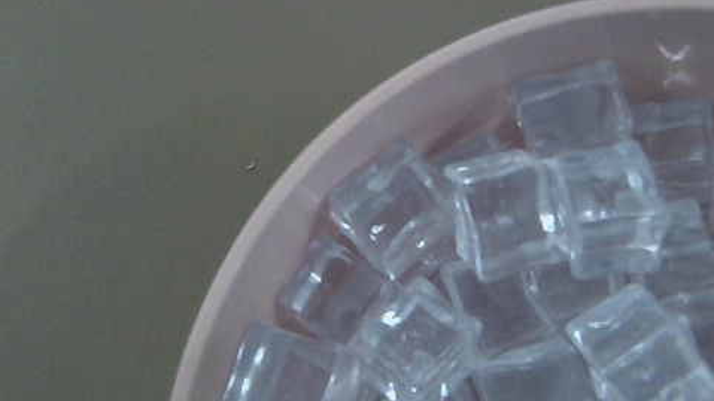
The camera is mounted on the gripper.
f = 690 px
I want to know how far the ice at (576, 109) is from the camera. (Unit: m) Digits only.
0.164
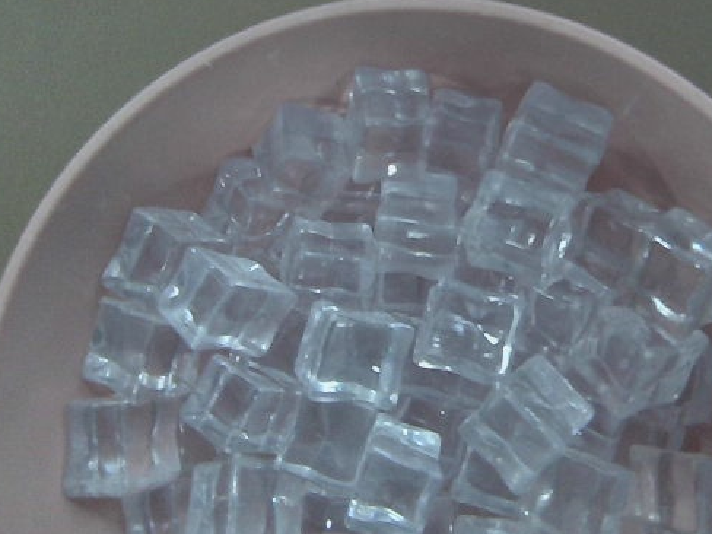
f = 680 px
I want to know how far the ice at (222, 302) is from the camera. (Unit: m) Digits only.
0.179
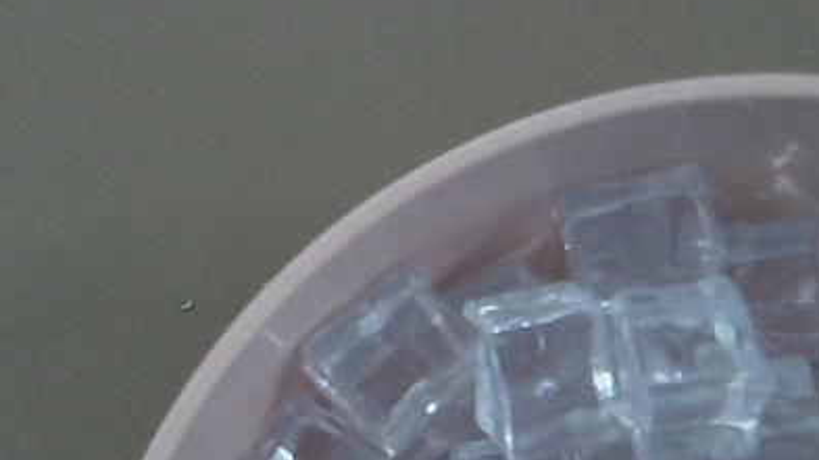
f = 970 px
I want to know how far the ice at (699, 381) is from the camera. (Unit: m) Digits only.
0.162
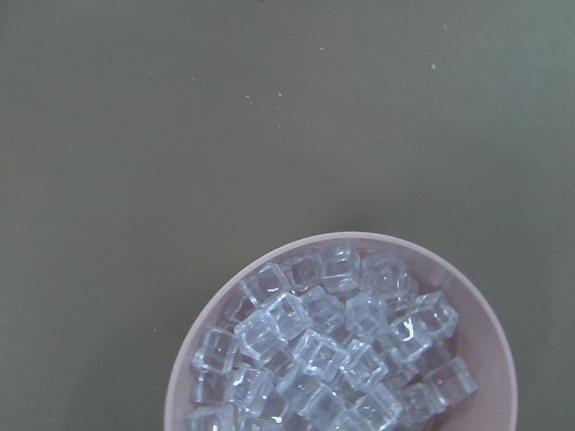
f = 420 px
I want to know how far the ice at (214, 355) is from the camera. (Unit: m) Digits only.
0.250
